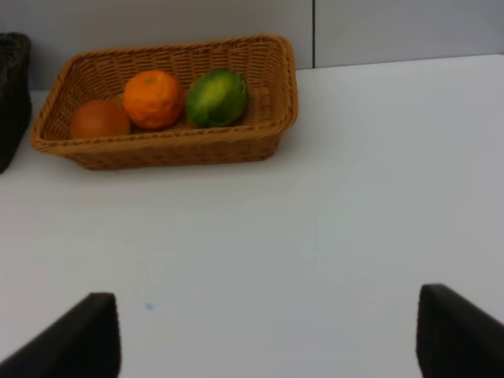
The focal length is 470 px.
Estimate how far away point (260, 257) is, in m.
0.45
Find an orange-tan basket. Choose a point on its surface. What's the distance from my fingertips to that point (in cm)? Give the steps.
Where the fingertips would meet: at (269, 315), depth ≈ 12.0 cm
Orange-tan basket: at (165, 149), depth ≈ 51.1 cm
Forward = object depth - fingertip depth = 51.1 - 12.0 = 39.1 cm
Right of the fingertips ≈ -9.6 cm
Down from the fingertips ≈ -7.8 cm
Total distance = √(forward² + right² + down²) = √(39.1² + (-9.6)² + (-7.8)²) = 41.0 cm
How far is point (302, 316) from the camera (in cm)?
40.8
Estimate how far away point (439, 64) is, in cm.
63.7
